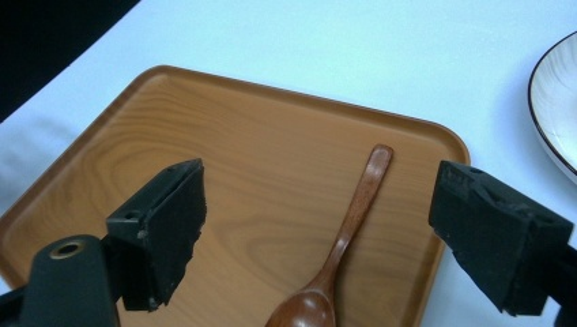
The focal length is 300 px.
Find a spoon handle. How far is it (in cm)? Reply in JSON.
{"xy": [381, 154], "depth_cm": 23.0}
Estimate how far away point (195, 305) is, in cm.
20.9
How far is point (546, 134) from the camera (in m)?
0.19
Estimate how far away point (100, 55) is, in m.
0.47
